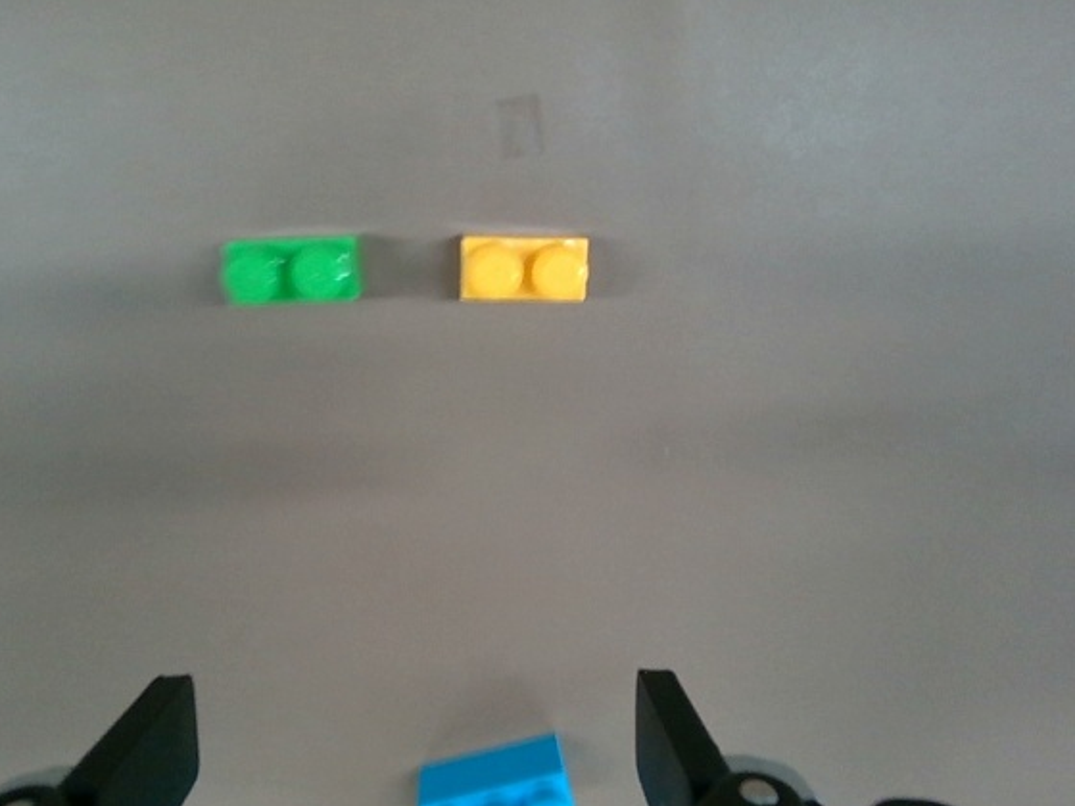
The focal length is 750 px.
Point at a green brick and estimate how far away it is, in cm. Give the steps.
Position in the image: (288, 267)
Endpoints: (219, 273), (359, 267)
Size in the image = sqrt((359 - 219)^2 + (273 - 267)^2) = 140 px
Real size: about 6.7 cm
Distance = focal length * real size / size in the image = 750 * 6.7 / 140 = 35.9 cm
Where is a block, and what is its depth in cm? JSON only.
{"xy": [484, 795], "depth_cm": 45.8}
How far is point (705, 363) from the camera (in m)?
0.424
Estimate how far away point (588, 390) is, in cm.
42.5
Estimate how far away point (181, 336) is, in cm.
40.8
